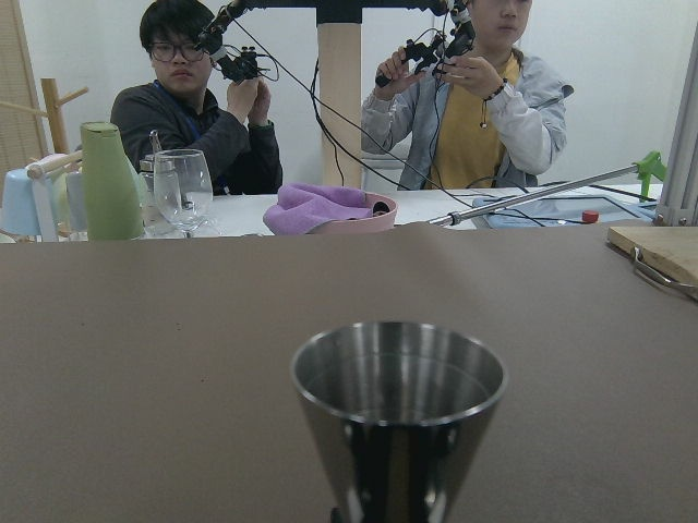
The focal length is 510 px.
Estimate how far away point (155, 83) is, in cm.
131.6
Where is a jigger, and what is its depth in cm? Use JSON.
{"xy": [398, 398], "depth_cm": 19.2}
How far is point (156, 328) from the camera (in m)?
0.409
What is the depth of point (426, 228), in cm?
65.4
